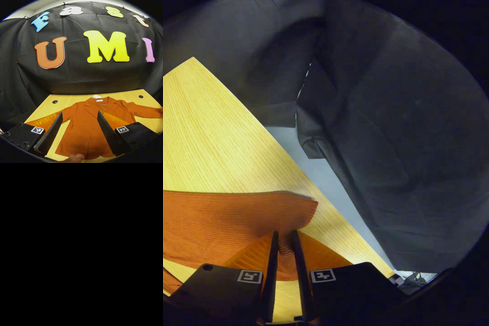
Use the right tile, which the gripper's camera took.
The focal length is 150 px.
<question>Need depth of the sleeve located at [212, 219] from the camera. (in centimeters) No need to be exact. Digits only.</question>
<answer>10</answer>
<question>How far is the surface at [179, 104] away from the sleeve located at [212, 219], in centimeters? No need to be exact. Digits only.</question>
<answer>19</answer>
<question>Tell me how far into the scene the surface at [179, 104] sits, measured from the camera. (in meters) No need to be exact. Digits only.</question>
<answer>0.11</answer>
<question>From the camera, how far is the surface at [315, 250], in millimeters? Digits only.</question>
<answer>93</answer>
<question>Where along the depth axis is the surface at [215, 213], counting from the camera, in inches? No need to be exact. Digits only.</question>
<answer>4</answer>
